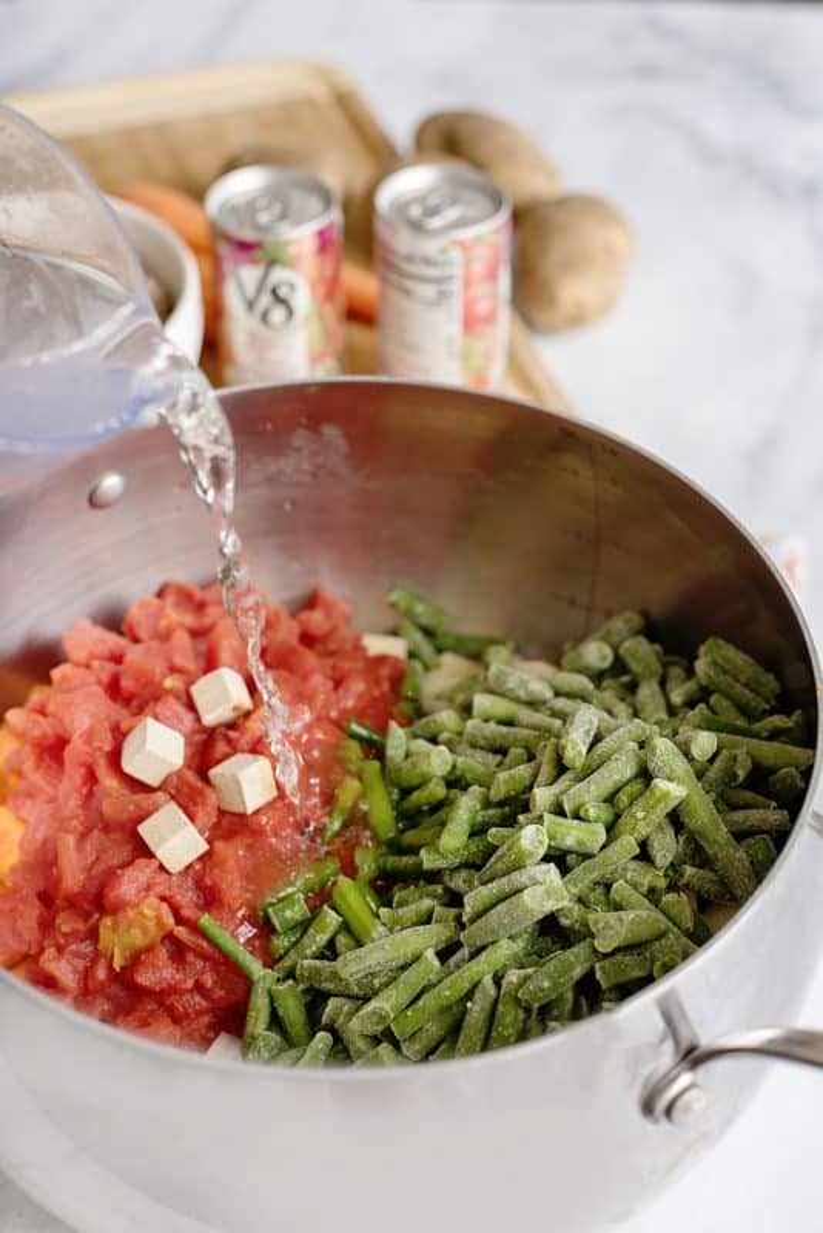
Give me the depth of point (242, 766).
28.2 in
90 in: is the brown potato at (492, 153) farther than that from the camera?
no
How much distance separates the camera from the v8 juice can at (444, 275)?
33.5 in
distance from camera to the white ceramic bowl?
33.9 in
